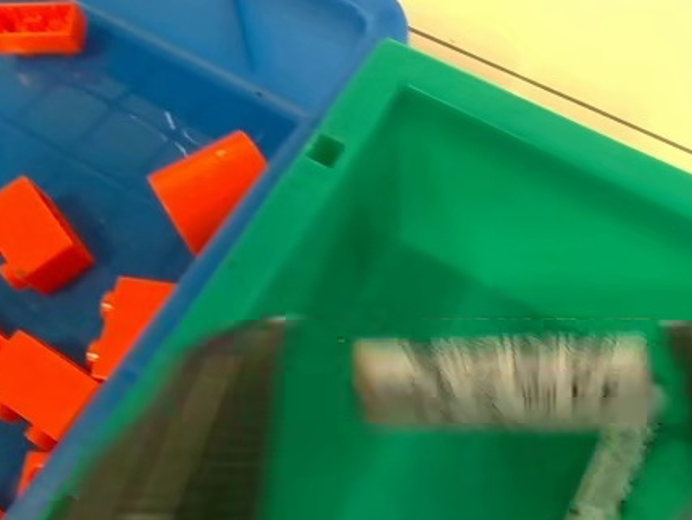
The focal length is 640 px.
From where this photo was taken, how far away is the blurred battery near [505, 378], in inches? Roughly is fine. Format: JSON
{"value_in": 5}
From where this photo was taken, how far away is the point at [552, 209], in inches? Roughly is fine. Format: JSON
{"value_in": 6}
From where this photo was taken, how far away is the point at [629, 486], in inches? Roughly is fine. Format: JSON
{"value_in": 7}
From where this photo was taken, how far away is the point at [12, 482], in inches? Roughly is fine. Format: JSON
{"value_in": 7}
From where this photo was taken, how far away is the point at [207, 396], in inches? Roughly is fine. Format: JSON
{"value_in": 3}
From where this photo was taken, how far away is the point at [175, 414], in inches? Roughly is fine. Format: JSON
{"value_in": 3}
